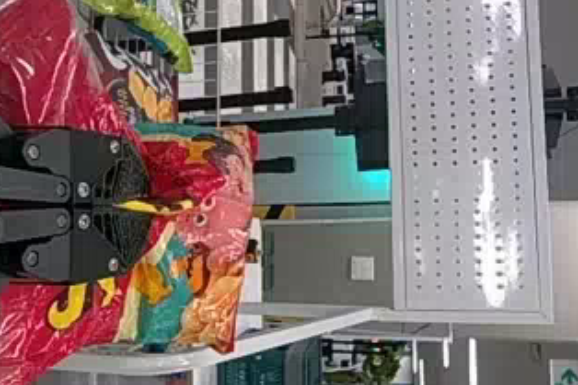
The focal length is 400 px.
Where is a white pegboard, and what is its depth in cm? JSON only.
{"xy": [464, 61], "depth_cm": 53.4}
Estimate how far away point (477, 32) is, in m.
0.534
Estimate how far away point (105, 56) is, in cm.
41.1
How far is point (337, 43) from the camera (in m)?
7.322
